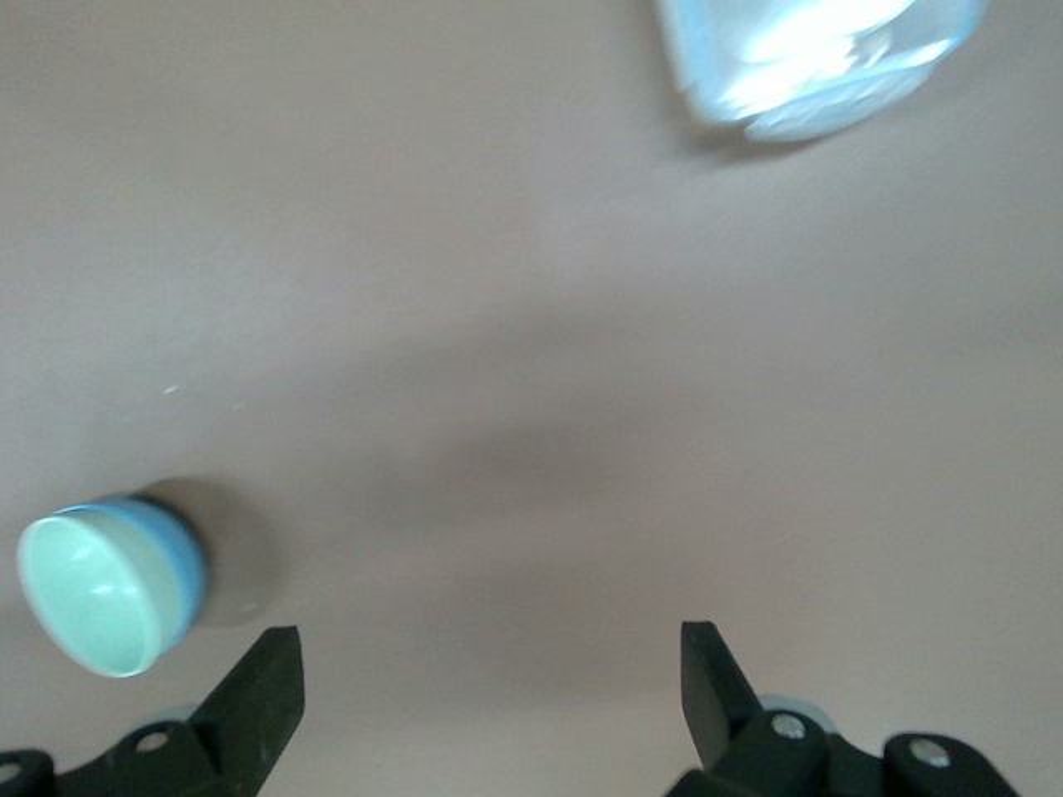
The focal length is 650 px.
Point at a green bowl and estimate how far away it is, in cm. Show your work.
Location: (85, 593)
Edges: (35, 522), (163, 650)
Size in pixels = √((163 − 35)² + (650 − 522)²) = 181 px
True size ≈ 13.2 cm
Distance from the camera = focal length × true size ÷ size in pixels = 650 × 13.2 ÷ 181 = 47.4 cm
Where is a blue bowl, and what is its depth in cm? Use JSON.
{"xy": [171, 557], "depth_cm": 48.5}
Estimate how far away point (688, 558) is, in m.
0.475
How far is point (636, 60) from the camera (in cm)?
39.8
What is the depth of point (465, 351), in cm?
46.2
